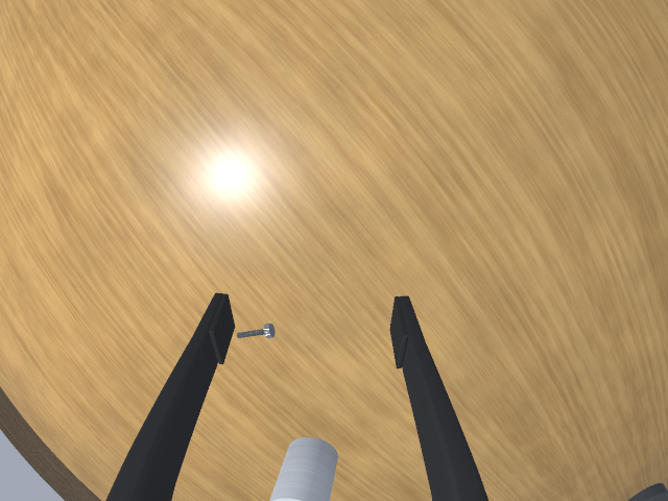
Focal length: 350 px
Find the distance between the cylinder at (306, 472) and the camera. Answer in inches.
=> 8.5 inches.
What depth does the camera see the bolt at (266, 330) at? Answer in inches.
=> 8.6 inches.
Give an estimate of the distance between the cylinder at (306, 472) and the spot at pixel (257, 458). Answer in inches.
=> 3.1 inches.
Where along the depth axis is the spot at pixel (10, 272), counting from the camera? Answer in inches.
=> 10.5 inches.
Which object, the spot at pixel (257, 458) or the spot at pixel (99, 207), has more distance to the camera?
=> The spot at pixel (257, 458).
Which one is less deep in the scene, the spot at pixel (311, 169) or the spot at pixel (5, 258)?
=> The spot at pixel (311, 169).
